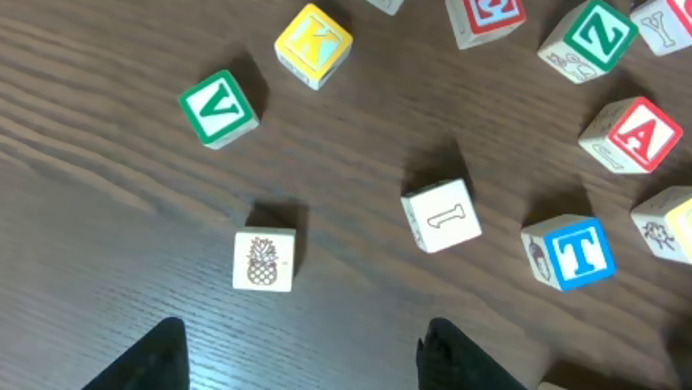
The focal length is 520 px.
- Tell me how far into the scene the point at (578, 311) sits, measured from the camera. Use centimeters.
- Approx. 30.6 cm.
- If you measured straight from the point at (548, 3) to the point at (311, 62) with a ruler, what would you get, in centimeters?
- Approx. 14.5 cm.
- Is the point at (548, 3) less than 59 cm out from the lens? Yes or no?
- Yes.
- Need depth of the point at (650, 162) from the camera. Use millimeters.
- Approx. 275 mm.
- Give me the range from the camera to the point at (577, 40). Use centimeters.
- Approx. 27.0 cm.
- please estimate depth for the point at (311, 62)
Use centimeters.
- Approx. 26.1 cm.
